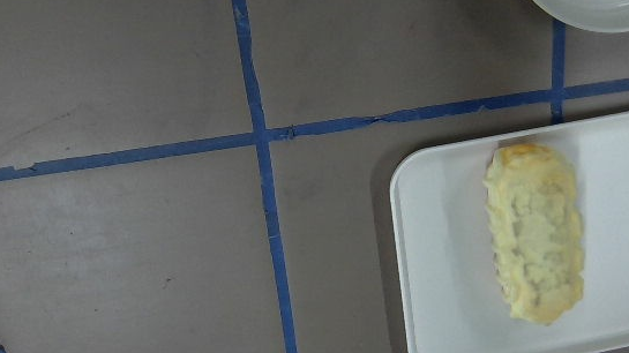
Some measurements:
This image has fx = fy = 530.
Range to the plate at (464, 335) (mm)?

The camera is 483 millimetres from the plate at (464, 335).

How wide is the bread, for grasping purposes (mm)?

About 67 millimetres across.

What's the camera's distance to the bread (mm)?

Approximately 401 millimetres.

